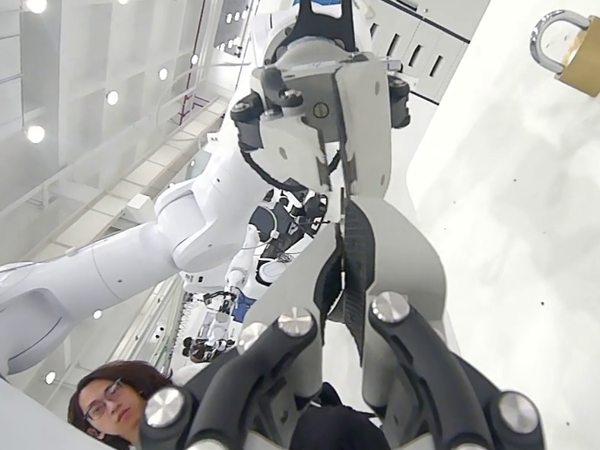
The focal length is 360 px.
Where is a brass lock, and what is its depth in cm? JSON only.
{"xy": [598, 49], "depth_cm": 23.5}
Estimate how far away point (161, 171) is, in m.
5.933
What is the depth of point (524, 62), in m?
0.355
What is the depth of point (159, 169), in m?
5.924
